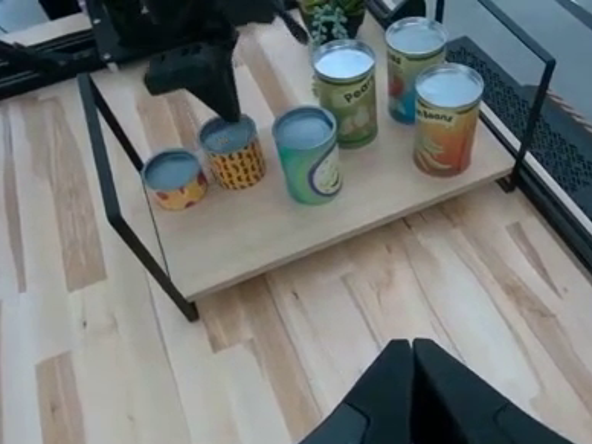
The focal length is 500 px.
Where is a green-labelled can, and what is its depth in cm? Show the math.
Pixel: (304, 128)
Endpoints: (303, 107), (311, 203)
Size in the image = sqrt((311 - 303)**2 + (203 - 107)**2) = 96 px
Real size ~ 10.0 cm
Depth = focal length * real size / size in the image = 500 * 10.0 / 96 = 52.1 cm
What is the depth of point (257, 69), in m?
0.756
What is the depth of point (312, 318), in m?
0.530
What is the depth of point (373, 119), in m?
0.577
